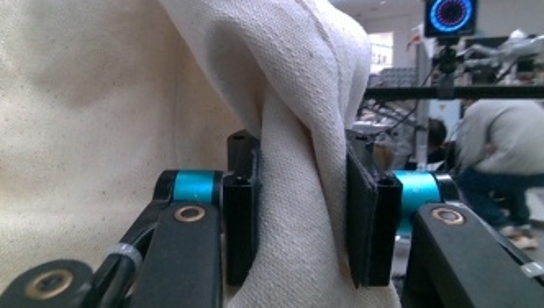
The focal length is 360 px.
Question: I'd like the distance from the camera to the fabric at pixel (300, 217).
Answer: Roughly 3 inches

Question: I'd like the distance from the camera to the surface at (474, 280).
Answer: Roughly 2 inches

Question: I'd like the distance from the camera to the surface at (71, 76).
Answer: Roughly 6 inches

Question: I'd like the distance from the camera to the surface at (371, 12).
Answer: Roughly 214 inches

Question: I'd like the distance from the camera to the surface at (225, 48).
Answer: Roughly 4 inches

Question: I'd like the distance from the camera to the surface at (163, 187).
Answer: Roughly 3 inches

